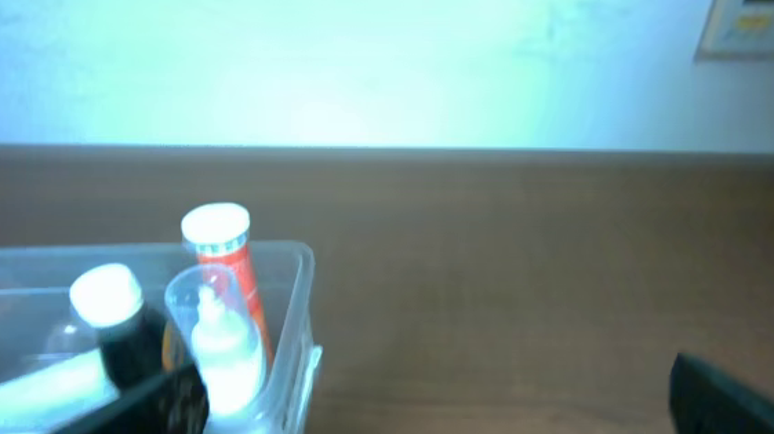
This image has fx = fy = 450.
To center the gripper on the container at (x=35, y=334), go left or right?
Left.
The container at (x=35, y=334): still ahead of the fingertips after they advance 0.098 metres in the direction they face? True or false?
True.
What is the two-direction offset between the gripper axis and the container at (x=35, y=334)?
0.280 metres to the left / 0.135 metres down.
